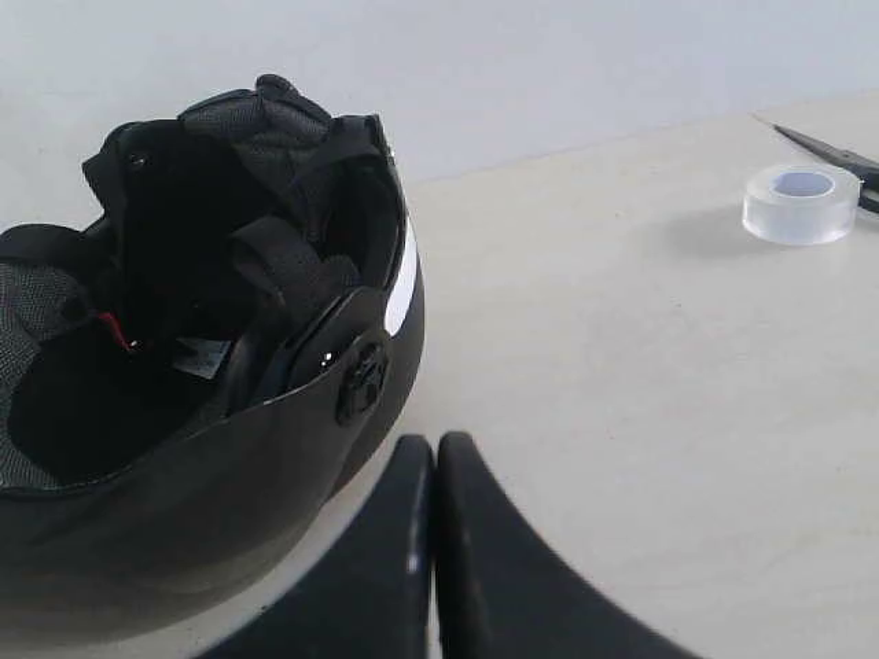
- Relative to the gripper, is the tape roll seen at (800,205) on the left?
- No
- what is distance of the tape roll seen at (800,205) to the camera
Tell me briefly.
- Looks like 46.3 cm.
